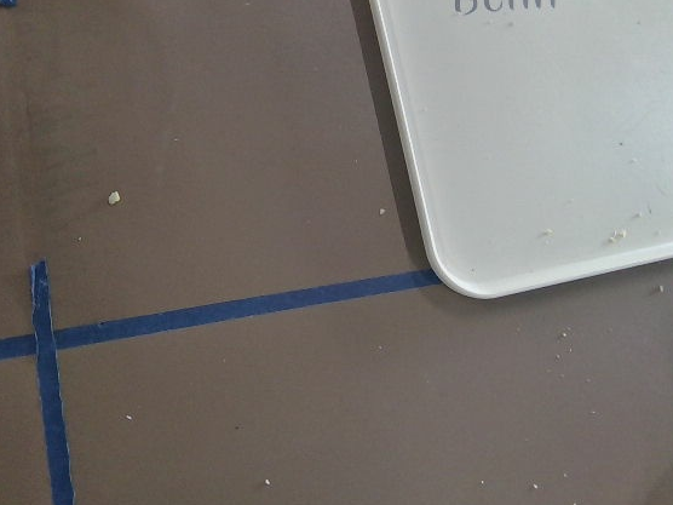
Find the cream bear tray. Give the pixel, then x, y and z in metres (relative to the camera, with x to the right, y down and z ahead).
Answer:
(564, 138), at (0.146, -0.073, 0.365)

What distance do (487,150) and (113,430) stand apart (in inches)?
10.26

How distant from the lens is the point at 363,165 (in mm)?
325

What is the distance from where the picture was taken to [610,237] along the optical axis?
0.361m

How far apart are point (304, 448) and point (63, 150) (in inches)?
7.68

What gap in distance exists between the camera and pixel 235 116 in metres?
0.308

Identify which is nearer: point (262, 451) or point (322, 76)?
point (262, 451)

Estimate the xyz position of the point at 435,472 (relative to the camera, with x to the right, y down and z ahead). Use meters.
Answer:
(0.054, 0.120, 0.309)

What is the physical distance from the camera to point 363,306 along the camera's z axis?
0.312 metres

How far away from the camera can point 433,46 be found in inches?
13.74

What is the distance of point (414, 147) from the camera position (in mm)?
334

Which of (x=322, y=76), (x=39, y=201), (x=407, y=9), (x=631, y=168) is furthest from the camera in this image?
(x=631, y=168)

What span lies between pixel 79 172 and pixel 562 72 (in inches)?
11.91

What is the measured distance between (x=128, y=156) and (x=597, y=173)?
0.287 meters

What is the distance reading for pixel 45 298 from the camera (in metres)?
0.268

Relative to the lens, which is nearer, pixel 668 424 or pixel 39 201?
pixel 39 201

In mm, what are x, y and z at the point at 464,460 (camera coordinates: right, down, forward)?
(71, 116, 315)

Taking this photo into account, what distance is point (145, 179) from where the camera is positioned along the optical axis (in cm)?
28.9
